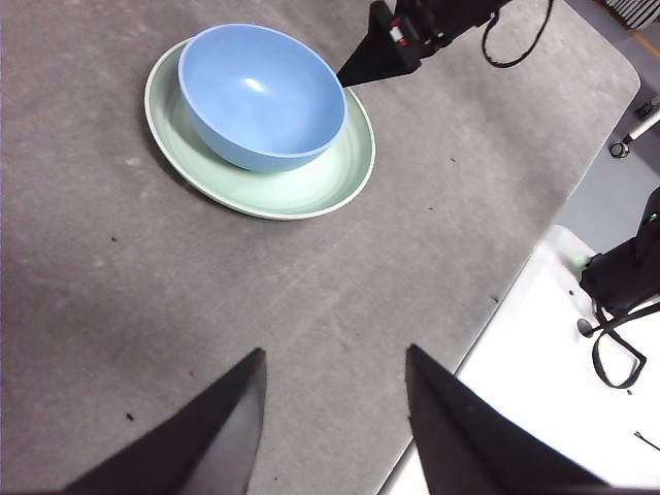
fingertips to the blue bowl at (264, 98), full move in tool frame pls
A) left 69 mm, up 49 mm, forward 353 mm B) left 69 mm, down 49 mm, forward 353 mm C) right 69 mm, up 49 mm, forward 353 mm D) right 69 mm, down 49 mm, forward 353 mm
A) left 69 mm, up 49 mm, forward 353 mm
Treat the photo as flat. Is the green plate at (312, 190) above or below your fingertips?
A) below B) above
B) above
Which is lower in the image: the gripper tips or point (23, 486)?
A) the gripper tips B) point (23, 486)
B) point (23, 486)
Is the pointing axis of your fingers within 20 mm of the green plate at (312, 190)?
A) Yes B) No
B) No
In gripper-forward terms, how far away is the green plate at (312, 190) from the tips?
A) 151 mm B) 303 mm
B) 303 mm
